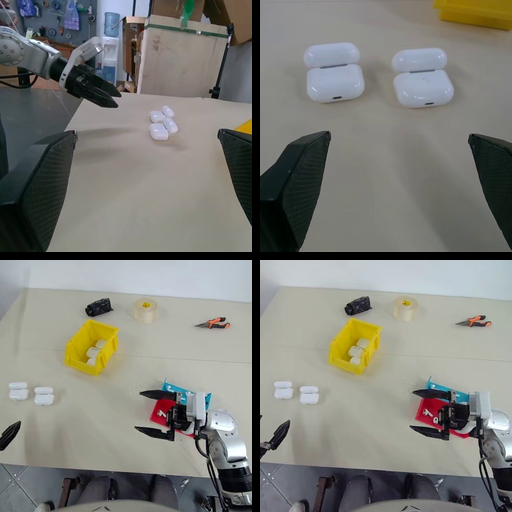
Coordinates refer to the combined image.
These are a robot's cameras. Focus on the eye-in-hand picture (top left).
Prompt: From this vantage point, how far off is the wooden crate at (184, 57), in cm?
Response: ~97.6 cm

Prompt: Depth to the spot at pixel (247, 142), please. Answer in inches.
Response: ~3.0 in

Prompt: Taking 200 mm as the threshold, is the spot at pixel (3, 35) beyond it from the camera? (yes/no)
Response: yes

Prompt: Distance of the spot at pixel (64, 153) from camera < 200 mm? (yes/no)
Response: yes

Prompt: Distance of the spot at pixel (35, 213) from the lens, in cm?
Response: ~6.3 cm

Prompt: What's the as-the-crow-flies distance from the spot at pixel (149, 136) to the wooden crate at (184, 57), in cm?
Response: ~68.6 cm

